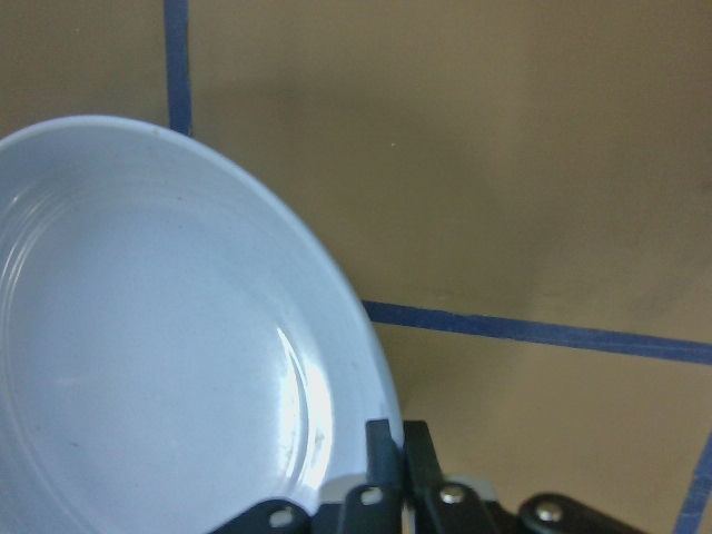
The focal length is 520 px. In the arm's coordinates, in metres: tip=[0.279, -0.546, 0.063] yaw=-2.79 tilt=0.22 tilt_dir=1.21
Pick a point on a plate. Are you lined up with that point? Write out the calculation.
Plate: pixel (194, 372)
Going straight down, the gripper lands at: (408, 357)
Gap right in the picture ≈ -0.078 m
Gap up in the picture ≈ 0.010 m, ignoring height (the point only appears below the landing spot because of the viewpoint)
Picture right, in the arm's axes = (cos(yaw), sin(yaw)) = (cos(-2.79), sin(-2.79)) = (-0.939, -0.344)
Picture up, in the arm's axes = (-sin(yaw), cos(yaw)) = (0.344, -0.939)
Move = gap right · picture right + gap up · picture up = -0.078 · (-0.939, -0.344) + 0.010 · (0.344, -0.939) = (0.077, 0.017) m
New position = tip + move = (0.279, -0.546) + (0.077, 0.017) = (0.356, -0.529) m
Length of the move = √(0.077² + 0.017²) = 0.079 m
Lined up (within 0.02 m)? 0.079 ≥ 0.02, so no
